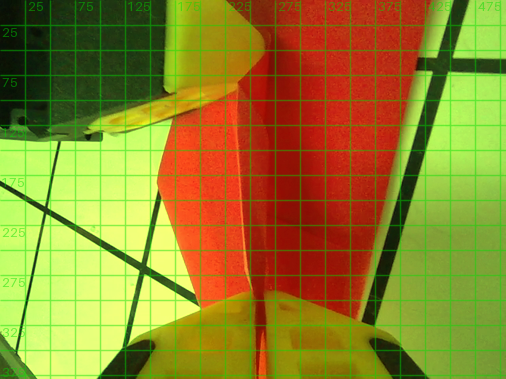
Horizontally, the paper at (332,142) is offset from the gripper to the right.
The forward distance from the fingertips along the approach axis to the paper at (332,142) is 3.1 cm.
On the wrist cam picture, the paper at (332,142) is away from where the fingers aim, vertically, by 4.1 cm up.
